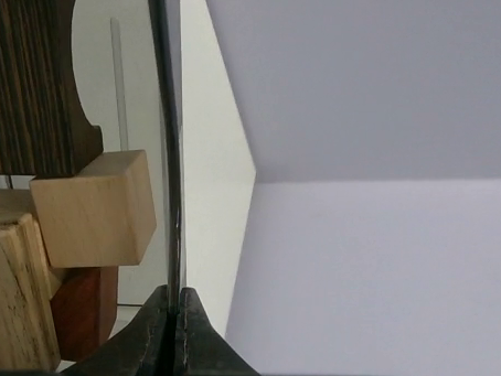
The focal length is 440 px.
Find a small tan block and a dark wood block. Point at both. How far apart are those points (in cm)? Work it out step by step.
Small tan block: pixel (95, 214), depth ≈ 11.8 cm
Dark wood block: pixel (9, 27), depth ≈ 10.5 cm
Difference in the image plane ≈ 4.9 cm
Depth difference = 11.8 − 10.5 = 1.3 cm
Distance = √(difference in the image plane² + depth difference²) = √(4.9² + 1.3²) = 5.1 cm
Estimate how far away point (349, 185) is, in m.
0.675
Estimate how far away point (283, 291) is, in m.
0.625
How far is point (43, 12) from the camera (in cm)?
10.4
